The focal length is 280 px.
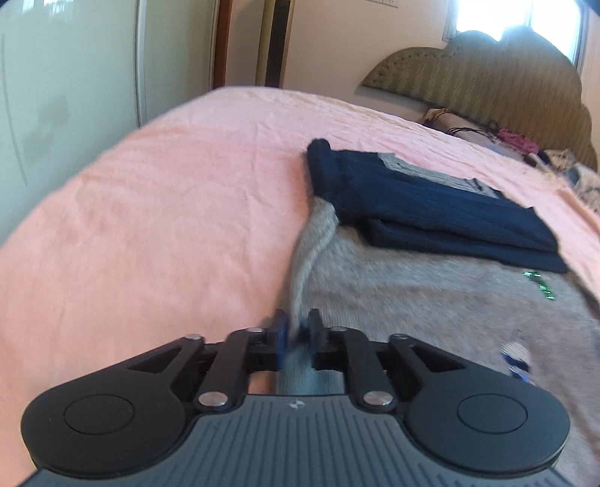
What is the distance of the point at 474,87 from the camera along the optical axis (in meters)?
1.032

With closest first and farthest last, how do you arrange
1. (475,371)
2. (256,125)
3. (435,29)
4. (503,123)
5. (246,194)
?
(475,371), (246,194), (256,125), (435,29), (503,123)

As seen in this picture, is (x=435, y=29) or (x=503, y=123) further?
(x=503, y=123)

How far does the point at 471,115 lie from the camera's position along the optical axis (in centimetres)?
113.8

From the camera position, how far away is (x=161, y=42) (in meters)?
0.637

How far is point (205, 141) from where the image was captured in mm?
311

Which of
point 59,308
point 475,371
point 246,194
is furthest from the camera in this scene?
point 246,194

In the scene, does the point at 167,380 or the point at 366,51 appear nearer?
the point at 167,380

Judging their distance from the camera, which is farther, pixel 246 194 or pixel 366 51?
pixel 366 51

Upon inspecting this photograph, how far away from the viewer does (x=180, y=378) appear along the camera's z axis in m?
0.068

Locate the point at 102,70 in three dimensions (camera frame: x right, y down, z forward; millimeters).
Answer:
(-441, -414, 434)

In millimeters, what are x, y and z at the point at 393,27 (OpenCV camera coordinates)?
(458, -1038, 951)

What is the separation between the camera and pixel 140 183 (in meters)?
0.229

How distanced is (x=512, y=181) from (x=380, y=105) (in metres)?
0.973

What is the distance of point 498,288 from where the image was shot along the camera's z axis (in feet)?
0.642

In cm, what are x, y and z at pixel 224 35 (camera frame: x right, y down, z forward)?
(-33.6, -103.0, 103.2)

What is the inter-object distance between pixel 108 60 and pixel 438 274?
758 mm

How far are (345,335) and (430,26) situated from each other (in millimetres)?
1505

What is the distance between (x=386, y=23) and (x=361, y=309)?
4.577 feet

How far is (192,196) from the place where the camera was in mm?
225

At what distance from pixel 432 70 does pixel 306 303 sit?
1.414 m

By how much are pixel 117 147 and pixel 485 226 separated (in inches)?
16.87

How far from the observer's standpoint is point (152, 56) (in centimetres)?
61.5
